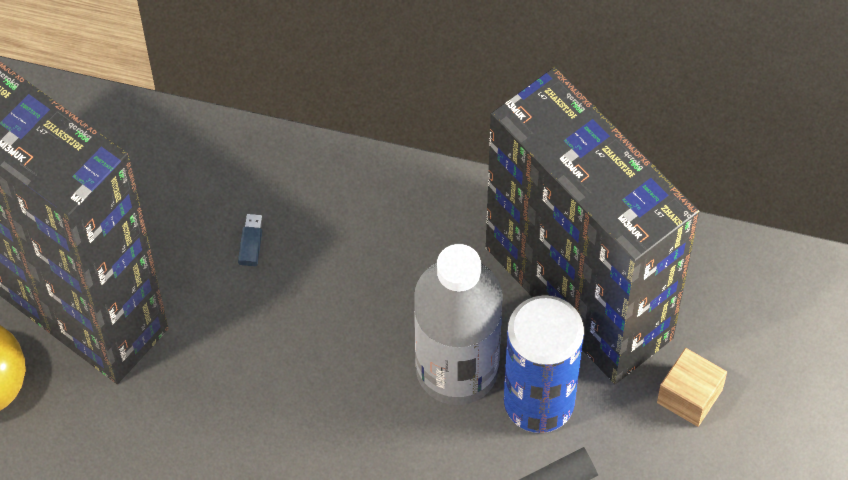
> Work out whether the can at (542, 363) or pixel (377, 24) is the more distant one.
Pixel (377, 24)
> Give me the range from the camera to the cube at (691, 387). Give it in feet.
6.0 ft
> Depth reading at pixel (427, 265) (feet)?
6.2 ft
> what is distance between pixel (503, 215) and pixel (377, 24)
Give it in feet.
1.8 ft
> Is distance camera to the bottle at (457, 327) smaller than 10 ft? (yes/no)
Yes
